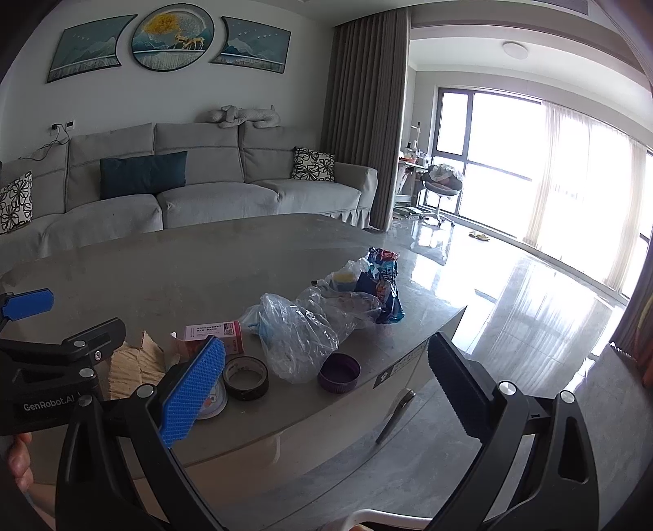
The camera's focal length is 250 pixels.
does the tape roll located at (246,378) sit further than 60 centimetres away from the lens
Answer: no
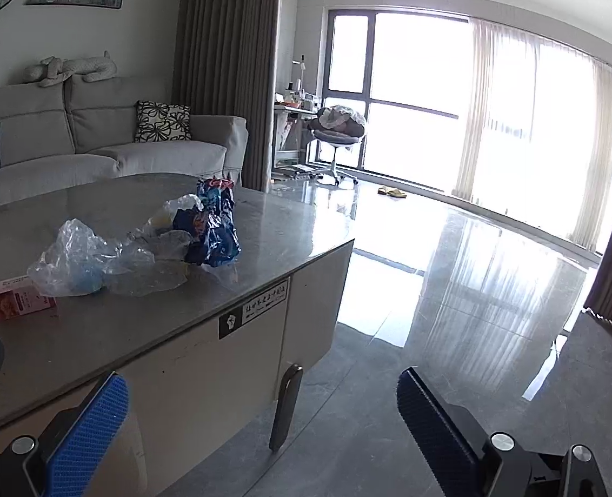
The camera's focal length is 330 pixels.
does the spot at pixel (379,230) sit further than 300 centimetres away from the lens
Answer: no
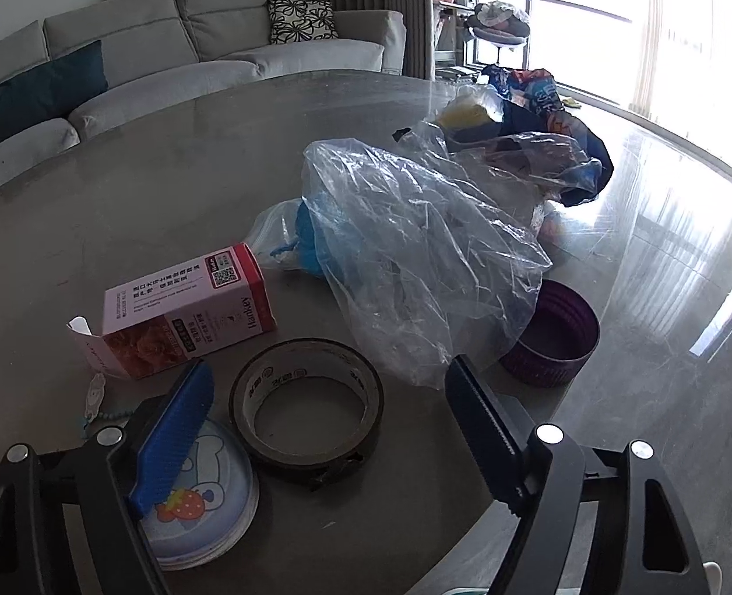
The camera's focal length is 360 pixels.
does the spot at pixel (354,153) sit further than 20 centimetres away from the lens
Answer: no
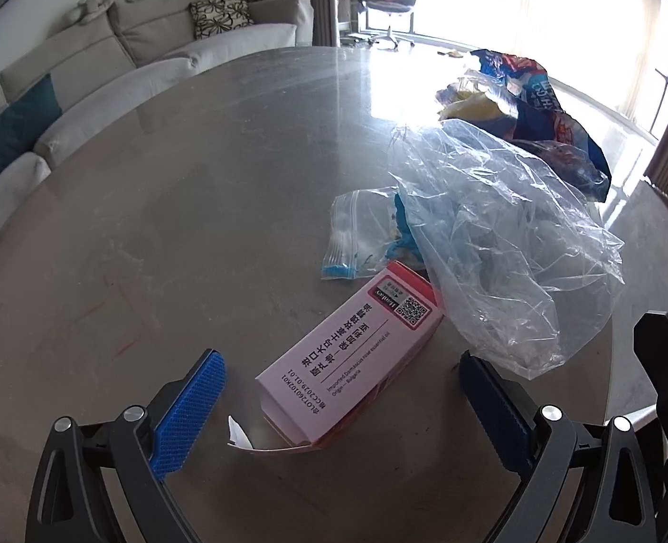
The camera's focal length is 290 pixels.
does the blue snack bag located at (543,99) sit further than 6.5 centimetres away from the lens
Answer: yes
